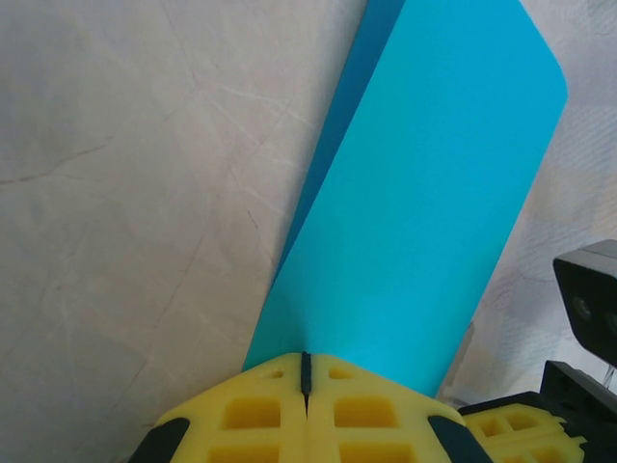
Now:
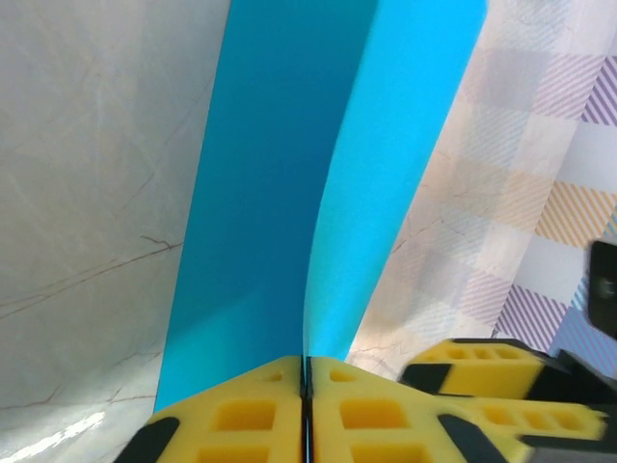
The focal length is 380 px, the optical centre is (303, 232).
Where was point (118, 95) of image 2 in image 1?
[86, 300]
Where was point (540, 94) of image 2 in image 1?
out of view
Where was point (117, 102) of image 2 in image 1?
[87, 307]
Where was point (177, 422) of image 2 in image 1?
on the gripper
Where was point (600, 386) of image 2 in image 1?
moved
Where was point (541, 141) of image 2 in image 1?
out of view
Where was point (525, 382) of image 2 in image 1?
out of view
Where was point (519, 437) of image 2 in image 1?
out of view
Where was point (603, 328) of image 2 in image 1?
moved
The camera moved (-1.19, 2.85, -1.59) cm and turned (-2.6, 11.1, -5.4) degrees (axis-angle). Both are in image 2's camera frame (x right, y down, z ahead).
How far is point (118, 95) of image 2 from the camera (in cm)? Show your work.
Match in image 1: (86, 300)
Lens distortion: small
Corrected for the turn = (86, 300) rotated by (2.6, -11.1, 5.4) degrees = (-29, 264)
Parallax in y = 264 - 95 = 169 px
Pixels from centre = 264 - 232 = 32 px
Depth = (focal length * move down - pixels from centre * move ahead) / parallax = (380 * 2.85 - 32 * (-1.59)) / 169 = (1083 - (-50.88)) / 169 = 1133.88 / 169 = 6.7 cm
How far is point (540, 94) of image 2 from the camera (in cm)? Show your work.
Match in image 1: out of view, so can't triangulate
Depth ≈ 28.8 cm
